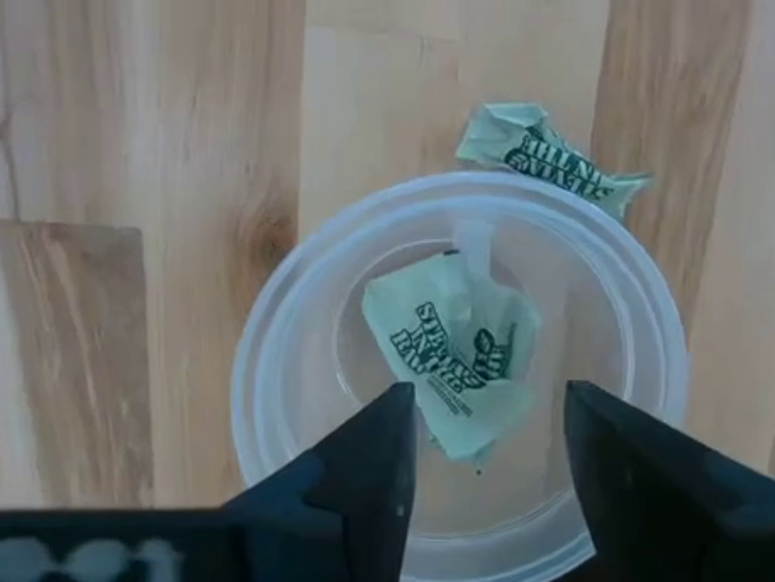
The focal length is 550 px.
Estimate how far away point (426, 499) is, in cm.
19.3
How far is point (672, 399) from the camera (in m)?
0.14
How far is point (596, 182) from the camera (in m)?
0.17
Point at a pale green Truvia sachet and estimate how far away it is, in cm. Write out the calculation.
Position in the image: (512, 141)
Edges: (471, 121), (645, 187)
Apparent size = sqrt((645 - 471)^2 + (187 - 121)^2) = 186 px
Physical size ≈ 5.8 cm
Distance from the camera = focal length * physical size / apparent size = 550 * 5.8 / 186 = 17.2 cm
